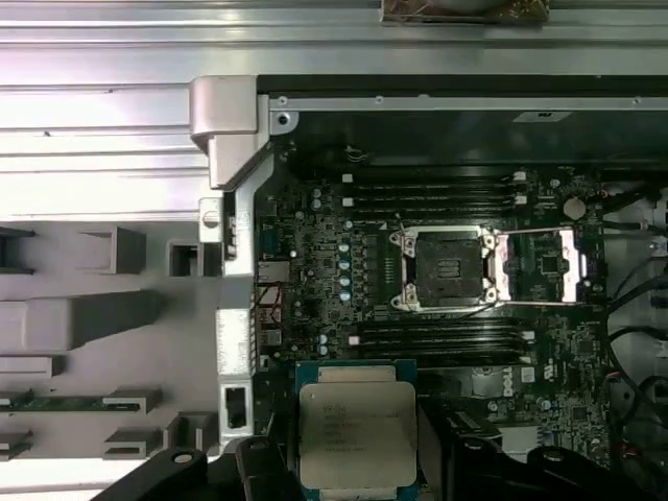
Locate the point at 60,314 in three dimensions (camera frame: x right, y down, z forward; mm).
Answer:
(-151, 32, 226)

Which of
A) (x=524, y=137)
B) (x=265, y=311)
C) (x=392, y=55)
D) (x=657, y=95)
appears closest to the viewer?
(x=657, y=95)

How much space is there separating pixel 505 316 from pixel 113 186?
1.218 feet

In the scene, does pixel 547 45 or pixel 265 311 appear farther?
pixel 547 45

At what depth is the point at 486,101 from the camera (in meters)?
0.216

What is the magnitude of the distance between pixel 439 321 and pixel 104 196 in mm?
321

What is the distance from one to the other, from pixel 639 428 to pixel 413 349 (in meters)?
0.216

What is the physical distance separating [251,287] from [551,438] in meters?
0.312

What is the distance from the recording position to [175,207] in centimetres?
37.5

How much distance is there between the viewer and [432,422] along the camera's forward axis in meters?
0.131

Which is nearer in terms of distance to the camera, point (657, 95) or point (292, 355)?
point (657, 95)

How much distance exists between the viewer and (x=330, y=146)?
0.305 meters

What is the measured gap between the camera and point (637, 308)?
0.381 m

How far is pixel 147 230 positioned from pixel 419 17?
1.047ft

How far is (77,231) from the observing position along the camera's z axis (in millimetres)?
365

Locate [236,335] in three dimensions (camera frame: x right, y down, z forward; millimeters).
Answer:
(-48, 39, 206)

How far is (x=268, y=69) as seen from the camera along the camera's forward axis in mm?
382

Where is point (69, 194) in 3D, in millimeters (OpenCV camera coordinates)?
(-239, -56, 372)

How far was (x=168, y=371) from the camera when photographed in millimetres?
364

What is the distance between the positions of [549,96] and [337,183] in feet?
0.602

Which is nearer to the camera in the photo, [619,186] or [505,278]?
[505,278]

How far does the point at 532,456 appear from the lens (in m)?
0.106

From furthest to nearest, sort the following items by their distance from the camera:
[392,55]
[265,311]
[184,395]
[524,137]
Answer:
[392,55] → [184,395] → [265,311] → [524,137]
